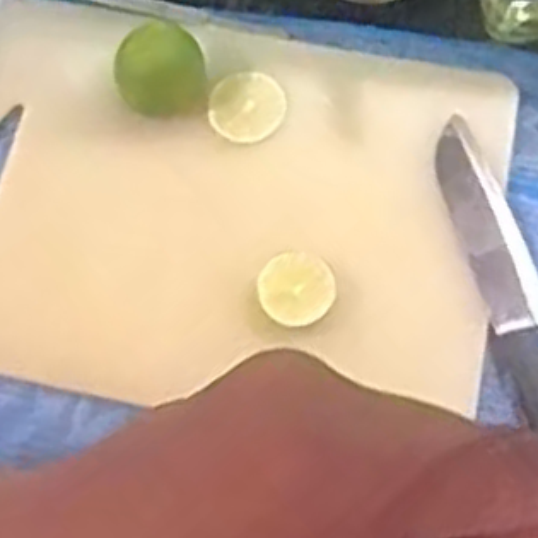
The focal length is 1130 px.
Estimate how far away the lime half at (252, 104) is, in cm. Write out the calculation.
Edges: (206, 108), (287, 108)
Actual span ≈ 5.1 cm
Span in the image = 287 - 206 = 81 px
Depth = focal length × actual span / span in the image = 1130 × 5.1 / 81 = 71.1 cm
